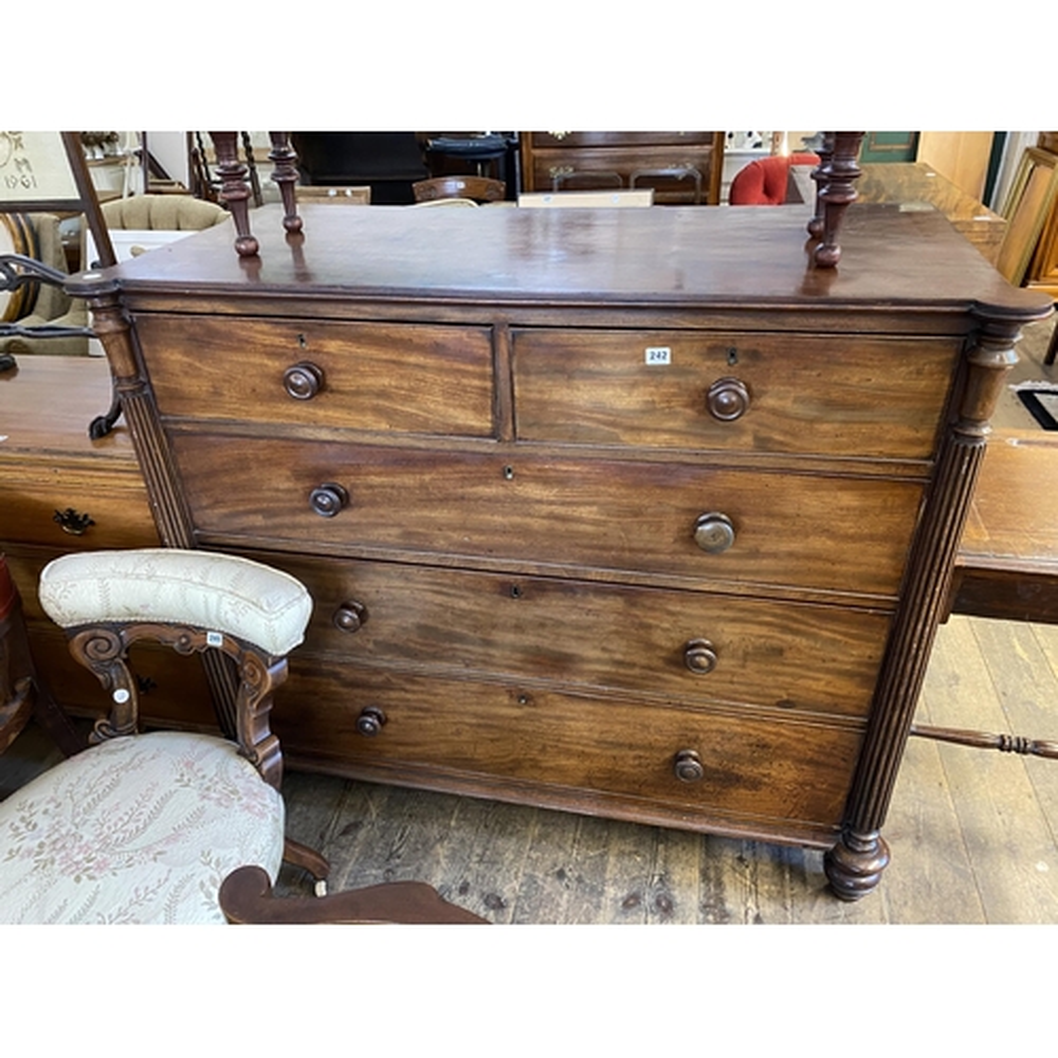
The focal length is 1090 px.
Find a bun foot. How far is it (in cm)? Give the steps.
Location: (855, 864)
Opposite edges: (836, 896), (877, 832)
Span in pixels = √((877 − 836)² + (896 − 832)²) = 76 px
Real span ≈ 12.7 cm
Depth = focal length × real span / span in pixels = 1090 × 12.7 / 76 = 182.1 cm
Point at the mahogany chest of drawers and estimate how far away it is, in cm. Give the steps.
Location: (589, 496)
Opposite edges: (123, 394), (944, 572)
Span in pixels = √((944 − 123)² + (572 − 394)²) = 840 px
Real span ≈ 125.4 cm
Depth = focal length × real span / span in pixels = 1090 × 125.4 / 840 = 162.7 cm
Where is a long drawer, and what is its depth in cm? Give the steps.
Location: (553, 513)
Opposite edges: (185, 481), (908, 538)
Span in pixels = √((908 − 185)² + (538 − 481)²) = 725 px
Real span ≈ 108.5 cm
Depth = focal length × real span / span in pixels = 1090 × 108.5 / 725 = 163.1 cm
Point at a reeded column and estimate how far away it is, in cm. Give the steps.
Location: (919, 614)
Opposite edges: (843, 898), (995, 318)
Span in pixels = √((995 − 843)² + (898 − 318)²) = 600 px
Real span ≈ 86.8 cm
Depth = focal length × real span / span in pixels = 1090 × 86.8 / 600 = 157.7 cm
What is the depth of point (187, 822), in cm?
154.4
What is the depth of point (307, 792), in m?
2.180
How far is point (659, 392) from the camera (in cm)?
149.3
